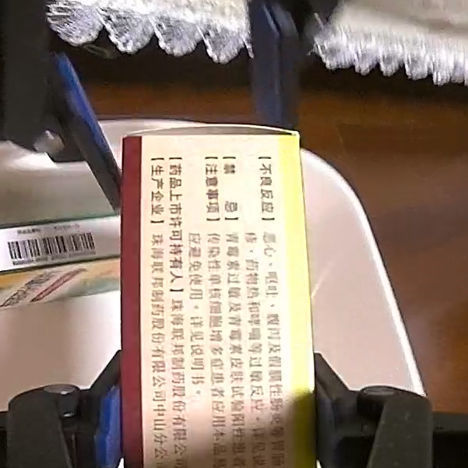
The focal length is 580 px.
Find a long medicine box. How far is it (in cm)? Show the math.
Position in the image: (223, 325)
Endpoints: (121, 329), (311, 322)
Apparent size = sqrt((311 - 121)^2 + (329 - 322)^2) = 190 px
True size ≈ 4.0 cm
Depth = focal length * true size / apparent size = 580 * 4.0 / 190 = 12.2 cm
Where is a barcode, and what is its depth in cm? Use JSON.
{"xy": [51, 247], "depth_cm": 21.9}
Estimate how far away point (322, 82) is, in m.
0.829
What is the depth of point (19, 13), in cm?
10.7
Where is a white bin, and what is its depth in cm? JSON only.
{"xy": [378, 285], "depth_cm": 29.0}
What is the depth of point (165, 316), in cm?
11.9
